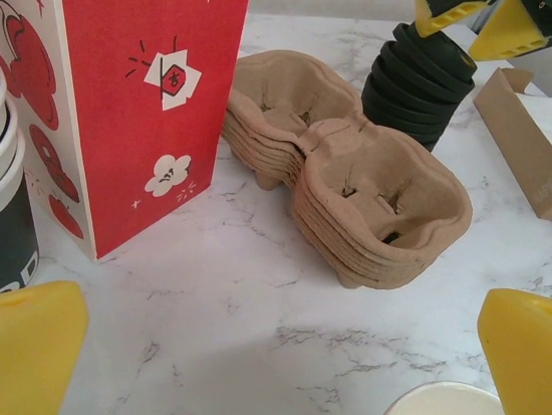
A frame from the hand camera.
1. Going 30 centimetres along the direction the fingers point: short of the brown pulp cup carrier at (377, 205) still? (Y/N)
N
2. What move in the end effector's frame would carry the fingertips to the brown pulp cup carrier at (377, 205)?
right by 7.2 centimetres / down by 9.2 centimetres / forward by 18.9 centimetres
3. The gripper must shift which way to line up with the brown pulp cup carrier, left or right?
right
